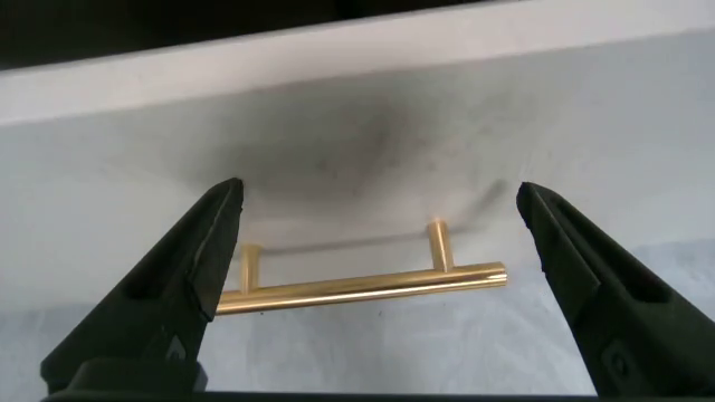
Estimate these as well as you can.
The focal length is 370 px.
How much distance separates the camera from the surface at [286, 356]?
The camera is 0.598m from the surface at [286, 356].
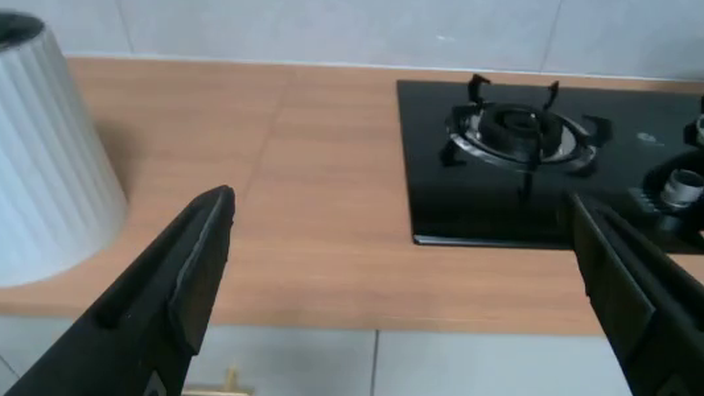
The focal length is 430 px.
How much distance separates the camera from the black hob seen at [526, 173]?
The camera is 0.557m from the black hob seen at [526, 173].
